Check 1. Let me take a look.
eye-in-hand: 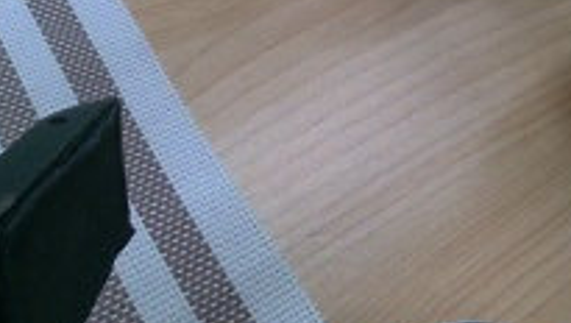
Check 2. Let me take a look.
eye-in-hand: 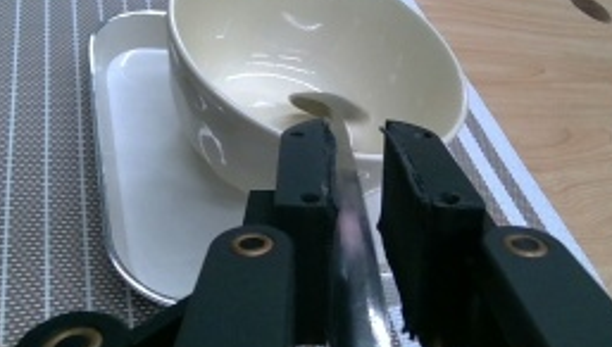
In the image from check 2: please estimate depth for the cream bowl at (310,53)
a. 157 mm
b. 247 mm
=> b
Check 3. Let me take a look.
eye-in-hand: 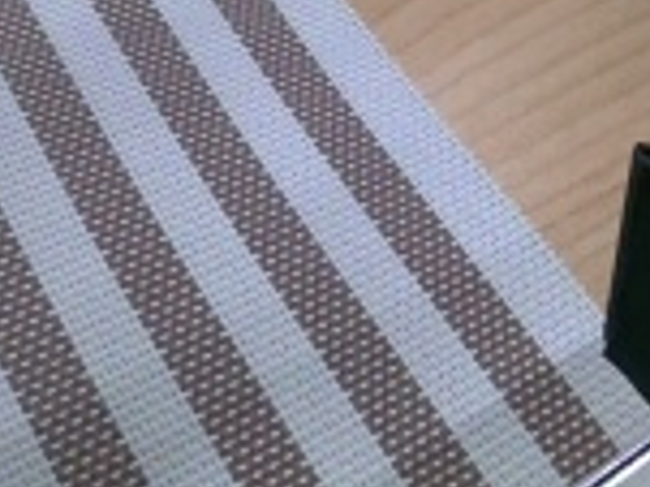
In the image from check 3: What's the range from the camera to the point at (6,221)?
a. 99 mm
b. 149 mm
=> b
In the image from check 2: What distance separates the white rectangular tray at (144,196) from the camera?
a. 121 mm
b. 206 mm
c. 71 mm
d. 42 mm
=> b
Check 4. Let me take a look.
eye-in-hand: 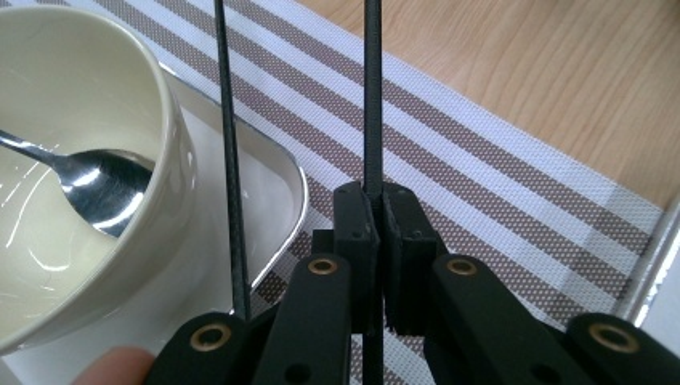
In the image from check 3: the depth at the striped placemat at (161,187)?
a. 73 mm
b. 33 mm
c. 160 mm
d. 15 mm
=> c
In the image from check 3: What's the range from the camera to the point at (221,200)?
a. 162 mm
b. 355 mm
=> a
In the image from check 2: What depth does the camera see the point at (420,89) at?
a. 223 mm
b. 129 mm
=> a
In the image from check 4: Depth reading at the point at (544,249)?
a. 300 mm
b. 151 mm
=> b
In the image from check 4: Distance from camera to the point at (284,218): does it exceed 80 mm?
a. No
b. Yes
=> b
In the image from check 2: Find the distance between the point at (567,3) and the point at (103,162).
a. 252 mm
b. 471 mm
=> b
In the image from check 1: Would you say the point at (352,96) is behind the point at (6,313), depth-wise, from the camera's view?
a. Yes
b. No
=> a
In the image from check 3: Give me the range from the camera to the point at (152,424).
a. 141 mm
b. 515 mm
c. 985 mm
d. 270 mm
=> a
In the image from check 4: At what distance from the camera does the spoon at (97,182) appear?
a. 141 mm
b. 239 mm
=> a
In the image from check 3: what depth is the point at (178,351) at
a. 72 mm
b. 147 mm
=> b
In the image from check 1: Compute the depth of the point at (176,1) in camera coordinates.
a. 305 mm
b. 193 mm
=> b
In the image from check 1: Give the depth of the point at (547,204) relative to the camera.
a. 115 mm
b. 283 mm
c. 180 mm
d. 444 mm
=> c
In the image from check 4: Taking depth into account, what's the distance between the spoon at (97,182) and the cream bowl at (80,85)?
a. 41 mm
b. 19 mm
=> a
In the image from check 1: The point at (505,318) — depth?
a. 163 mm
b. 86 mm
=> a
